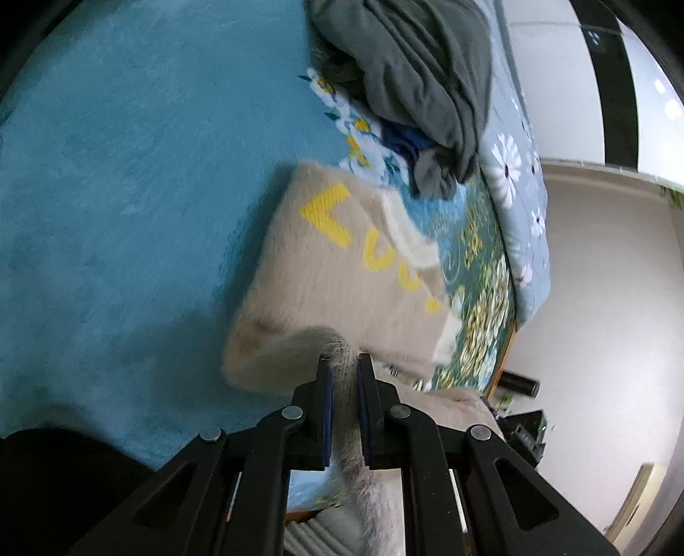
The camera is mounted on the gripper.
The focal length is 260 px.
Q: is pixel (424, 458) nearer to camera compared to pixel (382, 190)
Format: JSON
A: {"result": true}
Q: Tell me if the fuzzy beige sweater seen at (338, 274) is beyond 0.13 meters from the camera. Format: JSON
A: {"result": true}
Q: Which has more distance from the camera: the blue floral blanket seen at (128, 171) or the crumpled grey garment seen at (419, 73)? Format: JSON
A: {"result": "crumpled grey garment"}
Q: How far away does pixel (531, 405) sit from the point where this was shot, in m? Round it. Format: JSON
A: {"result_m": 1.43}
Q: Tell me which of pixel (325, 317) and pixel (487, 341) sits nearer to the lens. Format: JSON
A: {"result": "pixel (325, 317)"}
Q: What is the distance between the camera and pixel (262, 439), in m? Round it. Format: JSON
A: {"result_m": 0.06}
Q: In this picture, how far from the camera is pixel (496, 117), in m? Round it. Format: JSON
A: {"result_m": 0.44}
